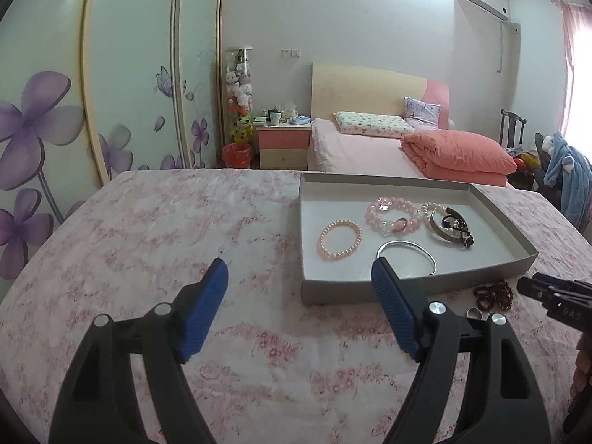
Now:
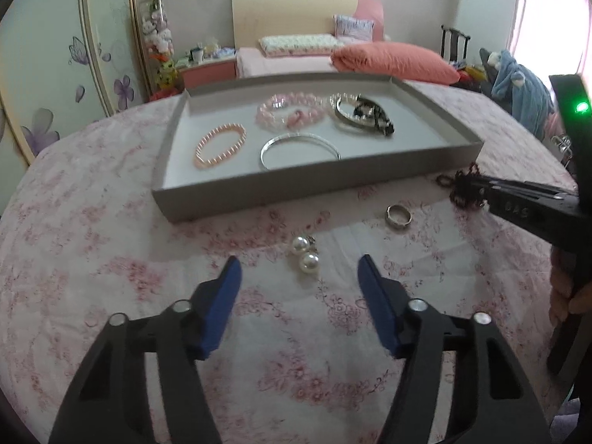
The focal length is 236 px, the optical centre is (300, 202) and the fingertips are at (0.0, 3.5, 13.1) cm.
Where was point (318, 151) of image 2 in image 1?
[419, 258]
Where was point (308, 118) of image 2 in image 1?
[410, 226]
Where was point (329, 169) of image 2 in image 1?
[432, 281]
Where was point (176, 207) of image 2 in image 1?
[315, 295]
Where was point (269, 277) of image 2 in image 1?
[387, 357]
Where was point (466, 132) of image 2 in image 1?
[525, 243]
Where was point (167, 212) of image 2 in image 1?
[306, 297]
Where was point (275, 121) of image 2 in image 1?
[383, 224]
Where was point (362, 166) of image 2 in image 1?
[456, 279]
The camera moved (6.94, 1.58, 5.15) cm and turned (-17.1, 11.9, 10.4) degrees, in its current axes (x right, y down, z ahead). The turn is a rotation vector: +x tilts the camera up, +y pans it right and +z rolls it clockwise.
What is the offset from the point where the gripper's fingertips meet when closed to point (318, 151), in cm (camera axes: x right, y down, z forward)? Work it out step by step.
In image 1: (419, 258)
Lens distortion: too large to triangulate
Depth ≈ 22.2 cm
Right of the camera = (x - centre x) · depth / focal length = (318 - 300) · 22.2 / 236 = 1.7 cm
Down from the camera = (y - centre y) · depth / focal length = (151 - 202) · 22.2 / 236 = -4.8 cm
From the fingertips = (right, down, depth) - fingertips = (1.7, -4.8, 22.2) - (0.0, 3.5, 13.1) = (1.7, -8.3, 9.1) cm
Is that point where the fingertips would close? no
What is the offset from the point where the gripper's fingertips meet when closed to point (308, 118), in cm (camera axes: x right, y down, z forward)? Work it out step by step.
In image 1: (410, 226)
Lens distortion: too large to triangulate
Depth ≈ 25.4 cm
Right of the camera ≈ 1.0 cm
Down from the camera ≈ -9.5 cm
From the fingertips = (right, down, depth) - fingertips = (1.0, -9.5, 25.4) - (0.0, 3.5, 13.1) = (1.0, -13.0, 12.3) cm
Is that point where the fingertips would close? no
